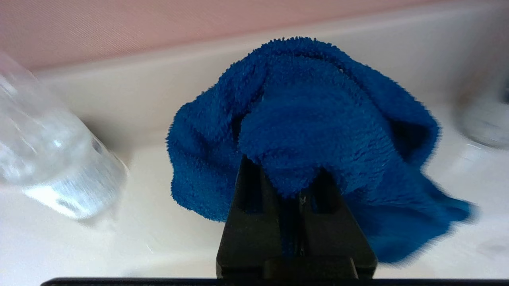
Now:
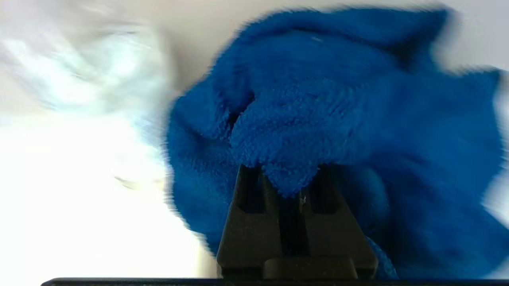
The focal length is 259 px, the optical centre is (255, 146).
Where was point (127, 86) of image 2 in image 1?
[77, 157]
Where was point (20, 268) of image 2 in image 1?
out of view
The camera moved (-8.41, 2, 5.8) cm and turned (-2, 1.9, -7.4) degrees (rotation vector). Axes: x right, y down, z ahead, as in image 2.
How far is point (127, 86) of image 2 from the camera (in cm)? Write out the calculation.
Match in image 1: (77, 157)
Lens distortion: small
Corrected for the turn = (77, 157) rotated by (2, -1.9, 7.4) degrees = (65, 124)
Disparity in x = 65 - 127 = -62 px
Pixels from centre = 65 - 255 = -190 px
Depth = (focal length * move right - pixels from centre * move ahead) / disparity = (259 * (-8.41) - (-190) * 5.8) / (-62) = (-2178.19 - (-1102)) / (-62) = -1076.19 / (-62) = 17.4 cm
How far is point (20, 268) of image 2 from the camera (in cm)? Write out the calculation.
Match in image 1: out of view, so can't triangulate
Depth by eye ~ 19.7 cm
